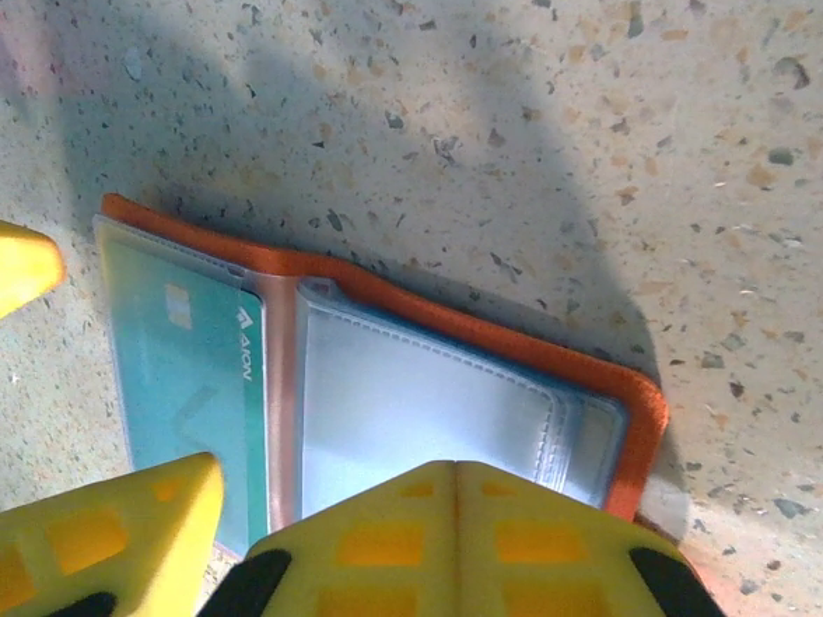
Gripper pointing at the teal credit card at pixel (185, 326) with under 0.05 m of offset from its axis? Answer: No.
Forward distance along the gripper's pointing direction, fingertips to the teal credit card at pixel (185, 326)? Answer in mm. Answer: Approx. 48 mm.
